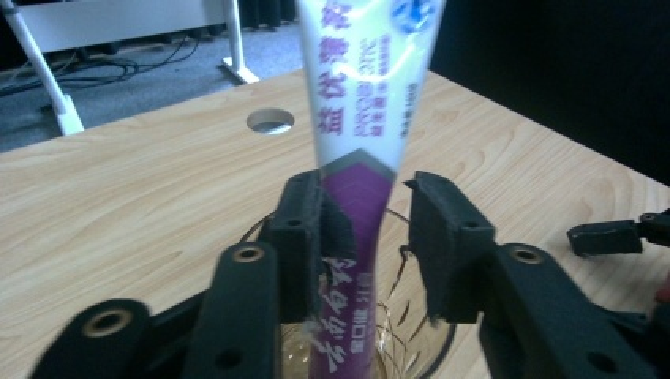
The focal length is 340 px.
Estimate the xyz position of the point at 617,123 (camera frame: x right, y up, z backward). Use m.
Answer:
(0.735, 0.169, -0.878)

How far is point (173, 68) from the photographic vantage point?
1.597 metres

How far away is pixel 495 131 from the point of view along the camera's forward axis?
0.371 meters

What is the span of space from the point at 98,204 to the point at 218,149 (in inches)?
4.11

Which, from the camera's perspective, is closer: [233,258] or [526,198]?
[233,258]

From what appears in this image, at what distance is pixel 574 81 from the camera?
896 millimetres

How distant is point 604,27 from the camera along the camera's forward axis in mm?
812

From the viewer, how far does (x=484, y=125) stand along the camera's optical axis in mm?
379

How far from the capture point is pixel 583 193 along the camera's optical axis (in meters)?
0.307

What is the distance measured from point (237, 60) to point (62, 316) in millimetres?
1505

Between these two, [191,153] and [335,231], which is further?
[191,153]

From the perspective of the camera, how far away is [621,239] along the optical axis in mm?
231

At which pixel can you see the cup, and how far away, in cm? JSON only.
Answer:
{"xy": [411, 332], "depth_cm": 20.2}

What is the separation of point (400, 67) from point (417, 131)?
0.290 meters

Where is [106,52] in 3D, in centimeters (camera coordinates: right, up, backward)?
(-106.8, 64.2, -159.8)

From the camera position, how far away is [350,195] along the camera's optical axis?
9.1 cm

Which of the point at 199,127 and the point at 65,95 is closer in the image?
the point at 199,127

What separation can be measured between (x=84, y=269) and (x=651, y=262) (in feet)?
1.304
